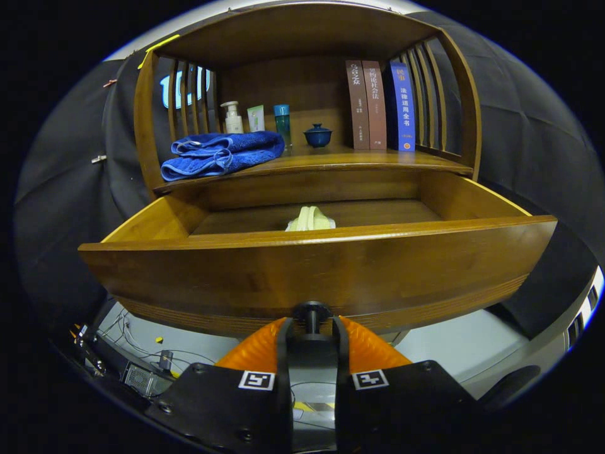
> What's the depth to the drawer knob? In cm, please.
13.0 centimeters.
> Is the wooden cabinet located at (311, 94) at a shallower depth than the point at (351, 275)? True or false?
False.
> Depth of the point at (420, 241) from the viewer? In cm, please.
10.9 centimeters.
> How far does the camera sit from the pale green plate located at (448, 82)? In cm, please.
Not found.
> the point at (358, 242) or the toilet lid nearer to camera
Not in frame.
